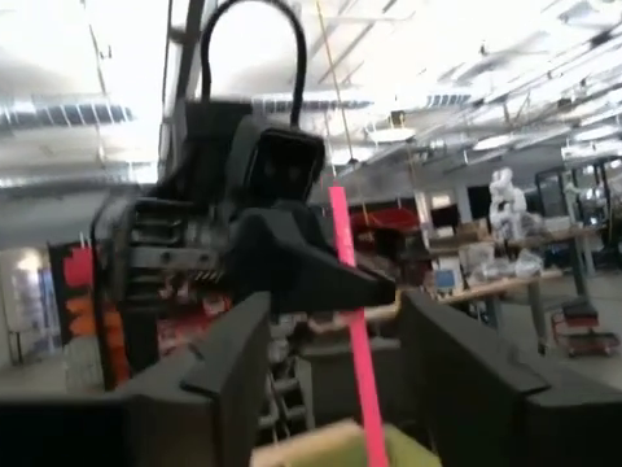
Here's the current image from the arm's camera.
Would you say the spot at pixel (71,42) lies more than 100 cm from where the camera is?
Yes
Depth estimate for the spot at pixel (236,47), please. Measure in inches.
134.1
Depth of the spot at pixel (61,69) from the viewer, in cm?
331.7
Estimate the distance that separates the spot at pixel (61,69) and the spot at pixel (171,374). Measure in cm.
406.6
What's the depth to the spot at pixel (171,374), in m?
0.063
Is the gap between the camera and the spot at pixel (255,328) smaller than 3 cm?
No
